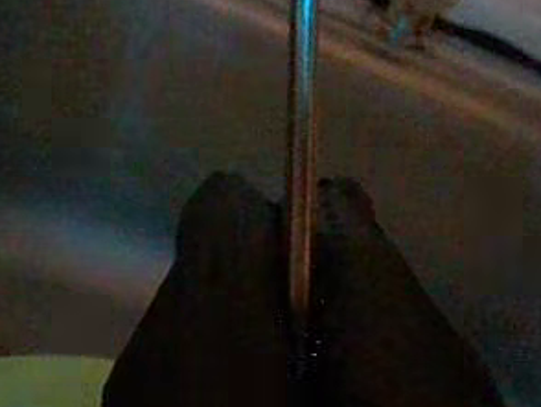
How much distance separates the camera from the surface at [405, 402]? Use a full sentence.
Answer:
The distance from the camera to the surface at [405, 402] is 63 mm.
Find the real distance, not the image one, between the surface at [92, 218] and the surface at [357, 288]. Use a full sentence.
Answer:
A straight line from the surface at [92, 218] to the surface at [357, 288] would be 333 mm long.
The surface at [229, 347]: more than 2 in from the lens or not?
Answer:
yep
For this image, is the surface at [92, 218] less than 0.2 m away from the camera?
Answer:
nope
